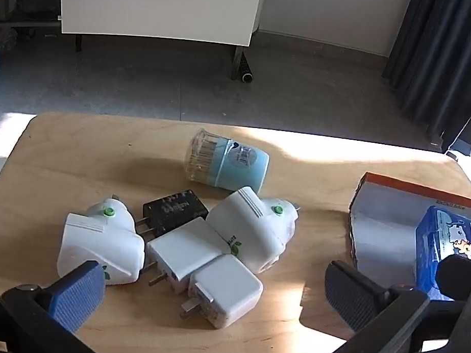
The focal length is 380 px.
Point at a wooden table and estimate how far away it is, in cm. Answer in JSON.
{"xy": [116, 157], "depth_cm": 36.3}
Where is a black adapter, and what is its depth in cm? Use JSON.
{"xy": [175, 210], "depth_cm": 29.5}
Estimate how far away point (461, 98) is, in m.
1.075
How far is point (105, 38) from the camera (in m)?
1.404
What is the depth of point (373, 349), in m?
0.068
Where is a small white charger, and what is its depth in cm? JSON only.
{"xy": [226, 297], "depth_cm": 23.8}
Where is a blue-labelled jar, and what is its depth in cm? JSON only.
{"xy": [228, 165], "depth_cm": 32.3}
